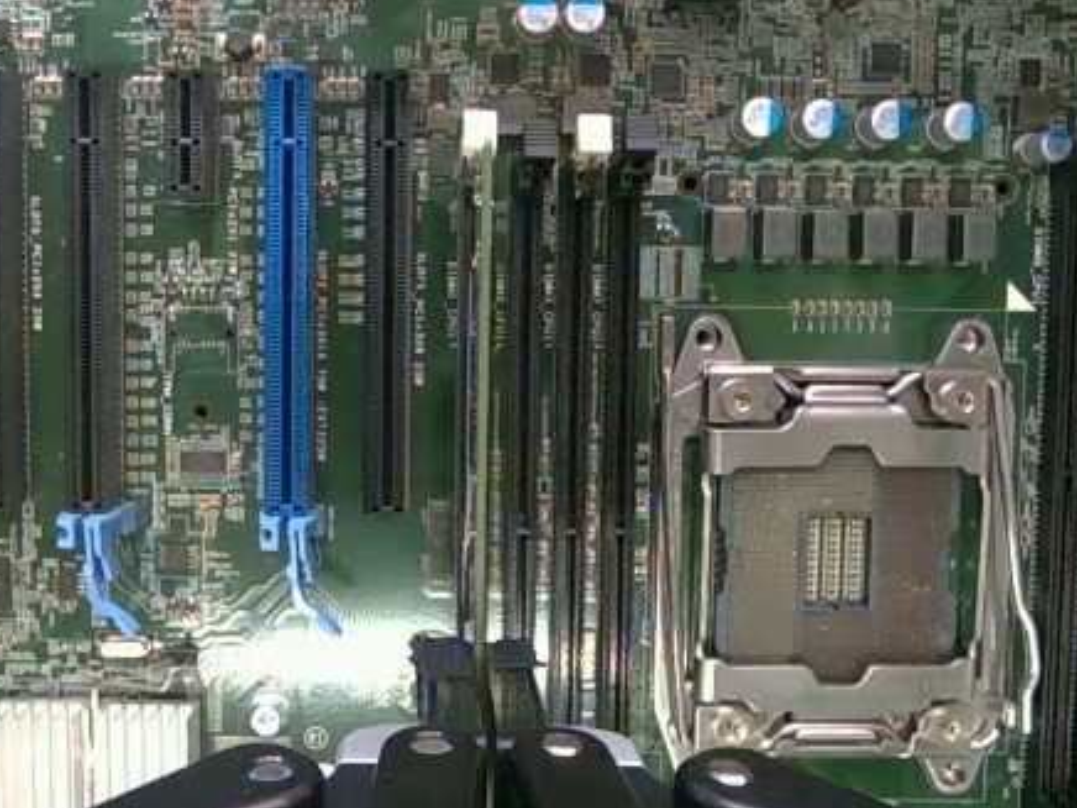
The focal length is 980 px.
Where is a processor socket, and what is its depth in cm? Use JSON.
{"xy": [841, 574], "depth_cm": 20.6}
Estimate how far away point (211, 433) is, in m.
0.207
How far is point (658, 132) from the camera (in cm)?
20.3
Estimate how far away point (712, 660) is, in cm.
20.4
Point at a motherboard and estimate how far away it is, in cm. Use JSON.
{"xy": [302, 297], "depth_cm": 19.6}
